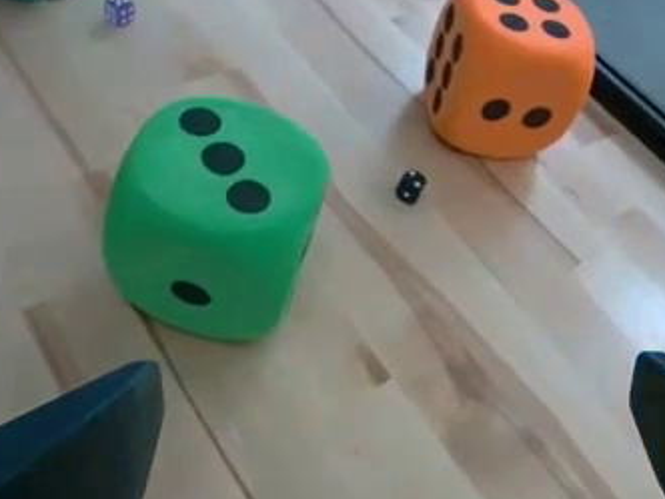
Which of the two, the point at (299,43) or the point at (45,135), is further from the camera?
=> point at (299,43)
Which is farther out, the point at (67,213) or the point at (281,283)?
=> point at (67,213)
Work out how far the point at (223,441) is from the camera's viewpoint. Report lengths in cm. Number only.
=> 27.5
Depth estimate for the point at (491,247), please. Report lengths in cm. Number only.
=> 37.2
